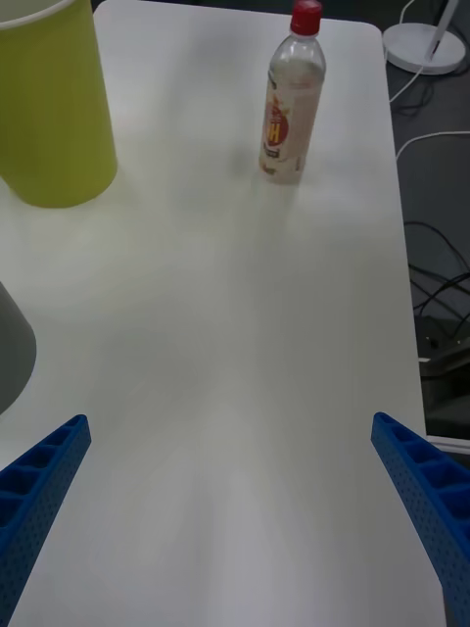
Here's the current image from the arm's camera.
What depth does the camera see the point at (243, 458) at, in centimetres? roughly 37.0 centimetres
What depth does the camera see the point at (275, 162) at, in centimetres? roughly 51.2 centimetres
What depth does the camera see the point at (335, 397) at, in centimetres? roughly 39.7 centimetres
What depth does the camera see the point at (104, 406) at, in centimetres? roughly 39.4 centimetres
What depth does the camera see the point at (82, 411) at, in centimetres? roughly 39.0 centimetres
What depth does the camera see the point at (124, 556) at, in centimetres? roughly 33.4 centimetres
